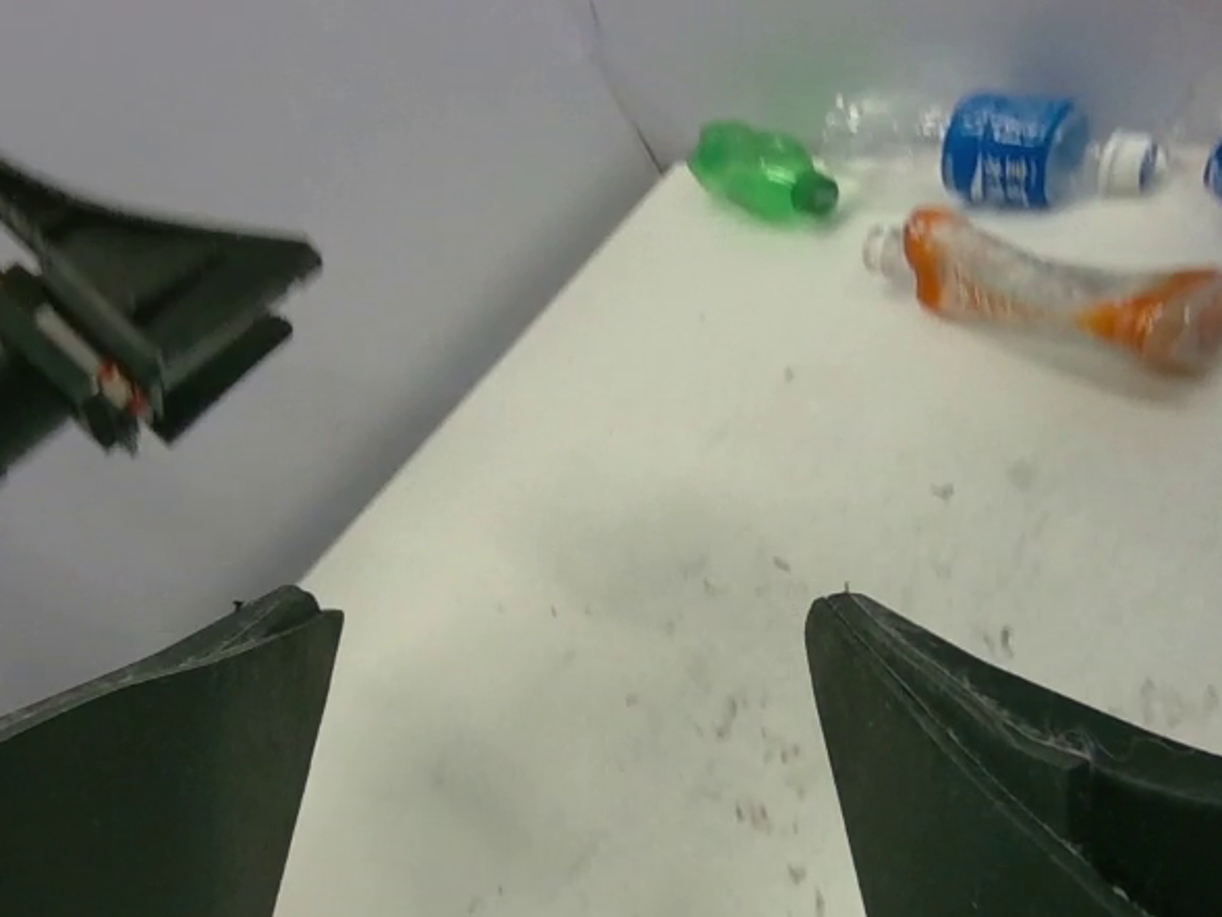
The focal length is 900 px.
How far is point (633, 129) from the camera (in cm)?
88.2
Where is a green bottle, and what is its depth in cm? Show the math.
Pixel: (756, 167)
Opposite edges: (747, 211), (785, 135)
Span in the image = sqrt((785 - 747)**2 + (211 - 135)**2) = 85 px
Real span ~ 6.3 cm
Depth = focal length * real span / span in the image = 900 * 6.3 / 85 = 66.7 cm
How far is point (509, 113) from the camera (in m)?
0.798
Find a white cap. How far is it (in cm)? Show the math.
Pixel: (1133, 156)
Opposite edges: (1100, 163), (1167, 163)
Span in the image = 1167 - 1100 = 67 px
Real span ~ 3.7 cm
Depth = focal length * real span / span in the image = 900 * 3.7 / 67 = 49.7 cm
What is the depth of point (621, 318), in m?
0.748
